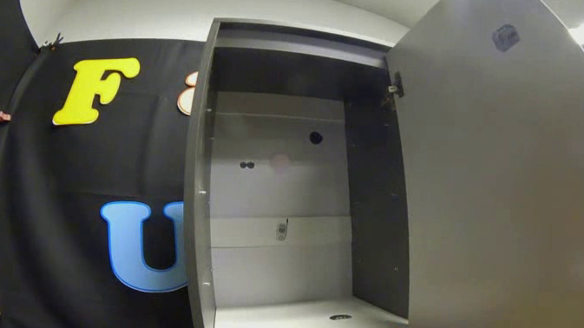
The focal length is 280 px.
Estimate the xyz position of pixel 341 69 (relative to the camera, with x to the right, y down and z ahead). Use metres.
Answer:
(0.104, -0.241, 0.581)

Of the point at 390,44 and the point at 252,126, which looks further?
the point at 252,126

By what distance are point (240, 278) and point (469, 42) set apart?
2.318ft

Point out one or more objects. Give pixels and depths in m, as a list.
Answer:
- grey cabinet (290, 237): 0.653 m

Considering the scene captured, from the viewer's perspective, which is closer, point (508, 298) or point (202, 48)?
point (508, 298)

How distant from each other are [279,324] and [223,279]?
20.5cm

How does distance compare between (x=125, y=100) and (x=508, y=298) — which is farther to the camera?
(x=125, y=100)

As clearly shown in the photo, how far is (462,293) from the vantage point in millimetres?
291

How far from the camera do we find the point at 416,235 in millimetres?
418

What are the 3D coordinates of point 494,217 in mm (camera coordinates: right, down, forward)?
(251, 65, 273)

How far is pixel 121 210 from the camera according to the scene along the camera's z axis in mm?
709

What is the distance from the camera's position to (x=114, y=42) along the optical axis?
2.916ft

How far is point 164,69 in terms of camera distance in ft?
3.038

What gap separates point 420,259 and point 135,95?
3.280 feet

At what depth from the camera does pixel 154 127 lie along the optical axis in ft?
2.751

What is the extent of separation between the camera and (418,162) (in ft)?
1.424

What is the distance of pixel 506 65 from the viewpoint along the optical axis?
10.18 inches

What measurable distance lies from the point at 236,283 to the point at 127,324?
443 mm
